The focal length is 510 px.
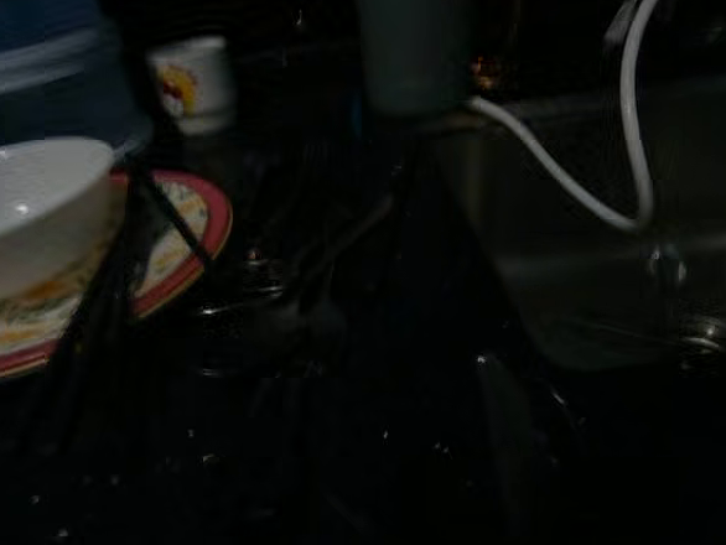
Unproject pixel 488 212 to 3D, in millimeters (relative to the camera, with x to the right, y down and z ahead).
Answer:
(140, -67, 560)

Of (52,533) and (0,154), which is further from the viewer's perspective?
(0,154)

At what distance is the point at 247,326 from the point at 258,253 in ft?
0.238

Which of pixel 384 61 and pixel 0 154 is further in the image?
pixel 384 61

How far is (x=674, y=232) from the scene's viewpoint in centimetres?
60.7

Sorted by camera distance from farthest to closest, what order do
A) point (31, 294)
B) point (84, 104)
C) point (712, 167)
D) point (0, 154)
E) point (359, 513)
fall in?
1. point (712, 167)
2. point (84, 104)
3. point (0, 154)
4. point (31, 294)
5. point (359, 513)

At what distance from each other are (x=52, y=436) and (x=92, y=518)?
4.4 centimetres

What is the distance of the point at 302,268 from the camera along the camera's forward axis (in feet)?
1.007

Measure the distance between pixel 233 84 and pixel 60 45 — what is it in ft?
0.549

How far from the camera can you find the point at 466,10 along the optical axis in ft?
1.517

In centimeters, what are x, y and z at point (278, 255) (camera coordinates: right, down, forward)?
(-5.4, -1.0, 32.0)

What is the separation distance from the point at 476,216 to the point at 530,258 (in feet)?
0.312

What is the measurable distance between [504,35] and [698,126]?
0.235 meters

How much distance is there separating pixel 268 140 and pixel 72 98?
0.170m

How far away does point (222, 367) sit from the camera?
0.241m

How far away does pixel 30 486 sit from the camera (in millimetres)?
208

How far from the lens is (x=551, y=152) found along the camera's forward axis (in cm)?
54.3

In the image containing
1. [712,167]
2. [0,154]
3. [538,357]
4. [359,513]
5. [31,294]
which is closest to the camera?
[359,513]

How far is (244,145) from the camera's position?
49.1 cm

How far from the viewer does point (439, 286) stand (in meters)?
0.283

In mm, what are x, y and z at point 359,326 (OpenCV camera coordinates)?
(-2, 28, 264)

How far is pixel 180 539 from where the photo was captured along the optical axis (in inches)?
7.23

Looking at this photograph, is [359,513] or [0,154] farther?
[0,154]
